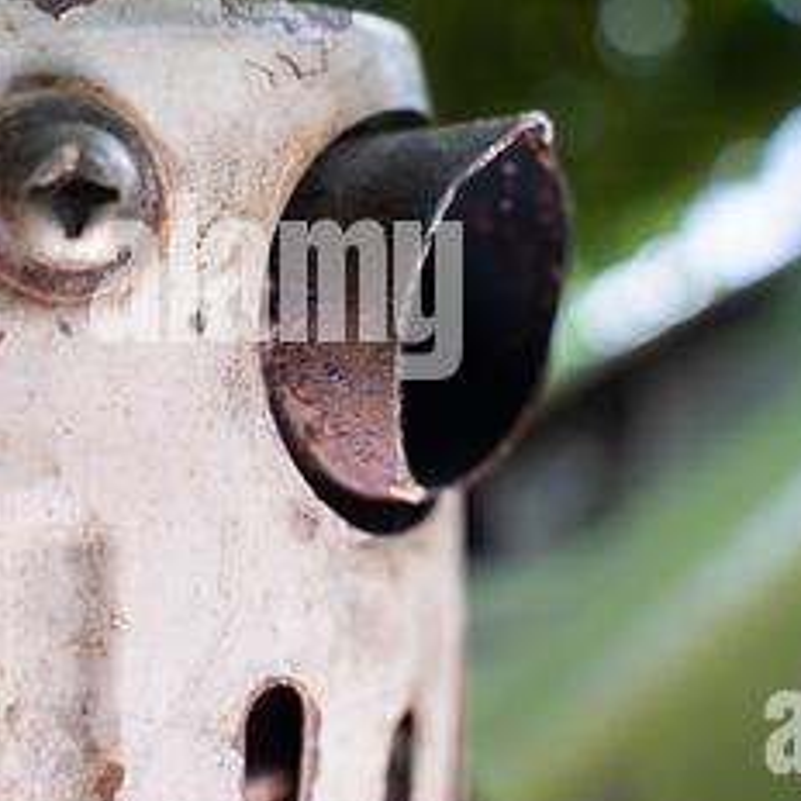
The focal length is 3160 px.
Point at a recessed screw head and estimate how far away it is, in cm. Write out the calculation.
Position in the image: (60, 198)
Opposite edges: (39, 298), (81, 98)
Size in pixels = √((81 − 39)² + (298 − 98)²) = 204 px
Actual size ≈ 1.3 cm
Depth = focal length × actual size / size in pixels = 3160 × 1.3 / 204 = 20.1 cm
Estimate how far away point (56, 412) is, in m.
0.194
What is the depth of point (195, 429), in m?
0.199
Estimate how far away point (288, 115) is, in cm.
20.7
